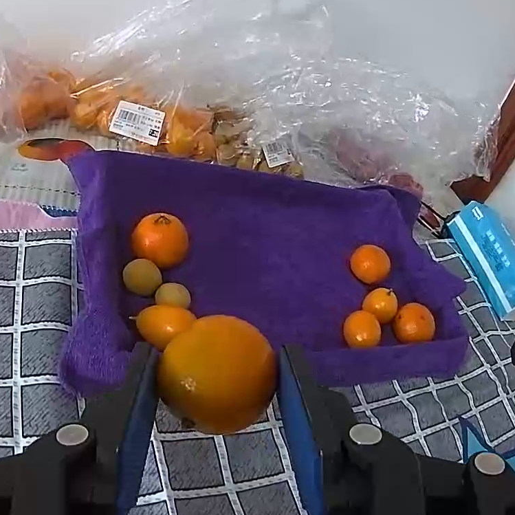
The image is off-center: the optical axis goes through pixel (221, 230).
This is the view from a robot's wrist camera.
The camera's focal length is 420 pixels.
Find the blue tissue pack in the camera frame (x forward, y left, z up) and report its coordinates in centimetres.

(41.6, -35.4, -5.0)

